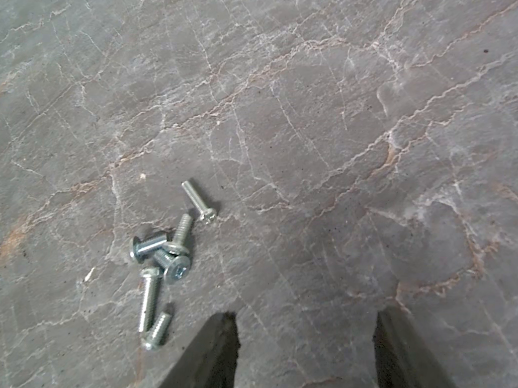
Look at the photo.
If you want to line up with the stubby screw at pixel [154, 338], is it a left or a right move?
The stubby screw at pixel [154, 338]? left.
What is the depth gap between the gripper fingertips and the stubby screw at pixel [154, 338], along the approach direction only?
The stubby screw at pixel [154, 338]: 26 mm.
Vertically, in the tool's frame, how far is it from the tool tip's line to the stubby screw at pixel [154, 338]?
A correction of 37 mm down.
